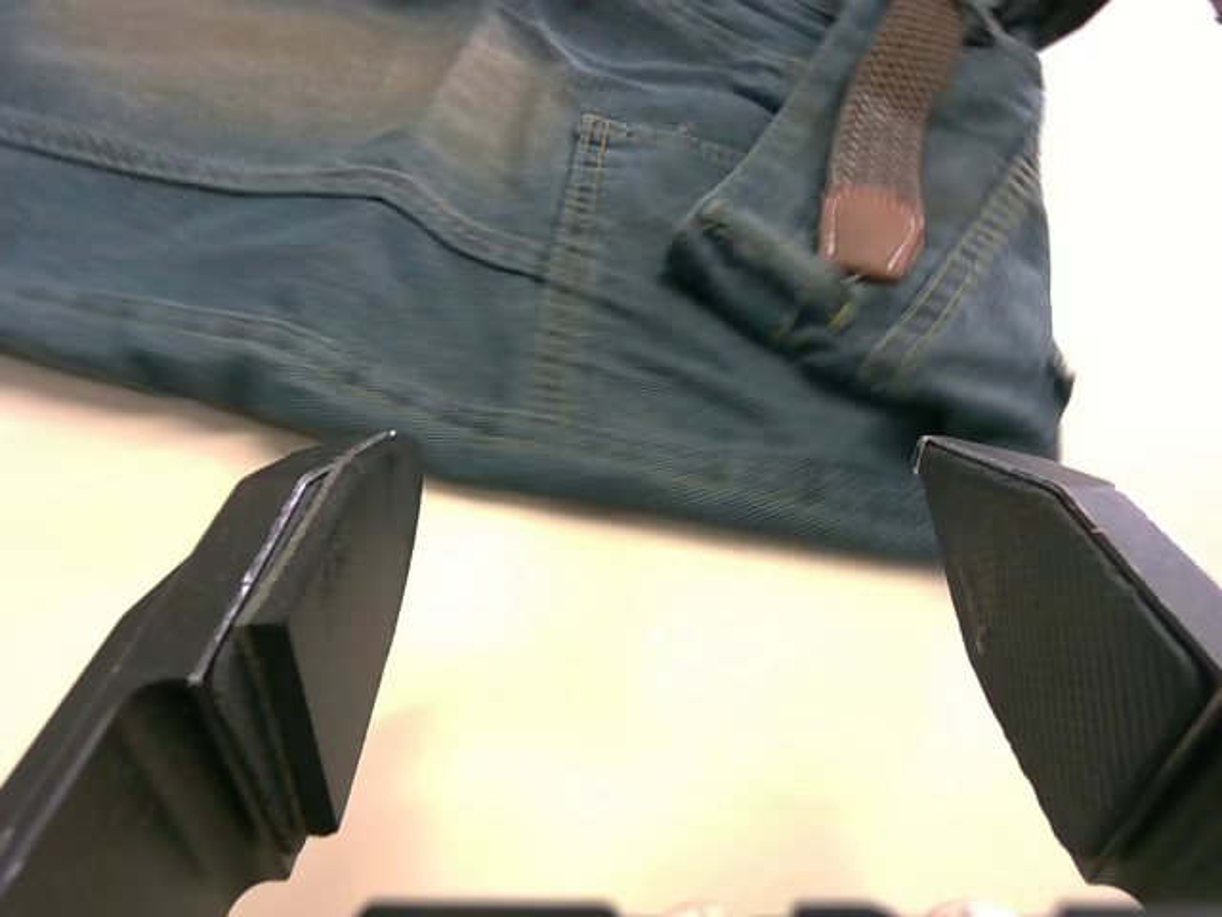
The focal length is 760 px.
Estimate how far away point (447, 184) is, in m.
0.212
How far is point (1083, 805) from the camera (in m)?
0.067
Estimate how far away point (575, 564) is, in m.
0.157
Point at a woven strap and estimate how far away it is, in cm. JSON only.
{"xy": [871, 228], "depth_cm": 22.9}
